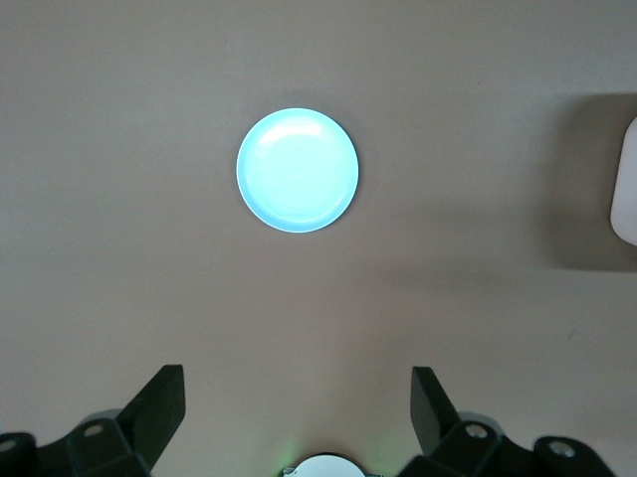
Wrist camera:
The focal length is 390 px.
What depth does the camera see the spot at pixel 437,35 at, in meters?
I'd estimate 0.536 m.
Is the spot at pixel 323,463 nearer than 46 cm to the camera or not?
no
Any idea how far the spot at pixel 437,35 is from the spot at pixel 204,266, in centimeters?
The distance is about 49.8 cm.
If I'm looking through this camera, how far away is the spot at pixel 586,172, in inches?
Around 22.0 in.
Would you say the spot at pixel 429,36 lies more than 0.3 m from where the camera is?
yes
